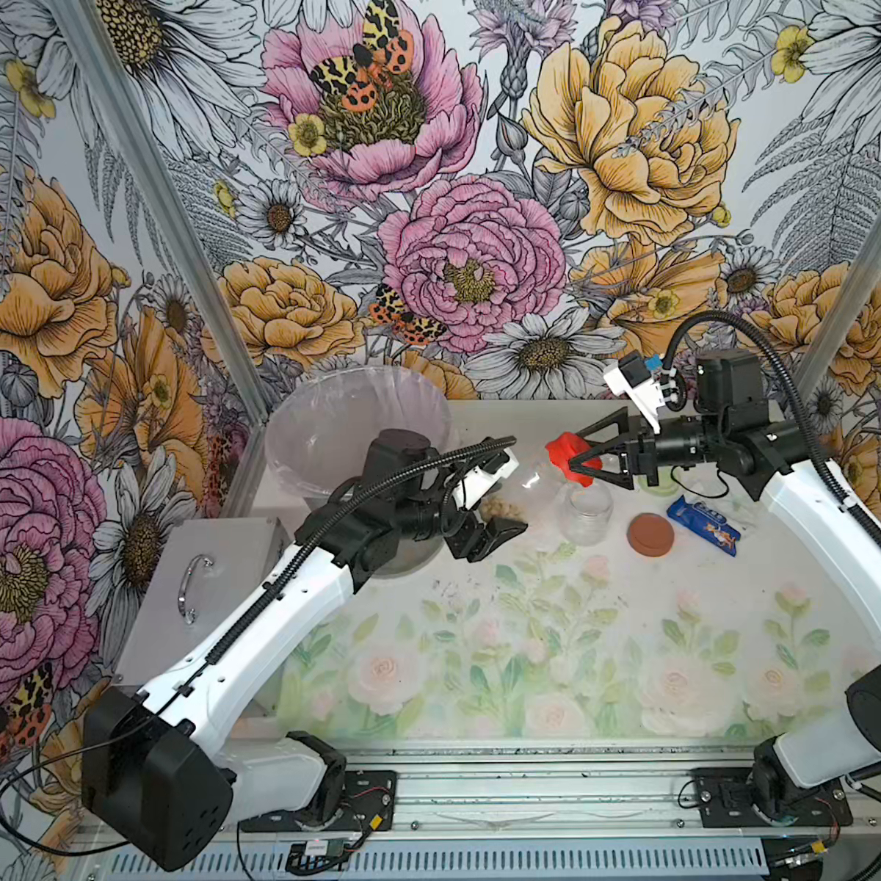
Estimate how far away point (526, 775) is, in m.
0.79
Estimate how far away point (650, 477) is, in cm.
63.6
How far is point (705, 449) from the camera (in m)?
0.64
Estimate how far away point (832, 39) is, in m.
0.77
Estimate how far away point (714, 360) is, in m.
0.60
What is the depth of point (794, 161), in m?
0.88
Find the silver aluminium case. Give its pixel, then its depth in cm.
(198, 564), 77.7 cm
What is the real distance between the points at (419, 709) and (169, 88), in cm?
97.5
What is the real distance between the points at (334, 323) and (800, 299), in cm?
91.6
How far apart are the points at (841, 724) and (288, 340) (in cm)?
110.0
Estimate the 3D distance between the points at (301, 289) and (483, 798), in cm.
90.9
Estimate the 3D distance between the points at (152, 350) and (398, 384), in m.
0.40
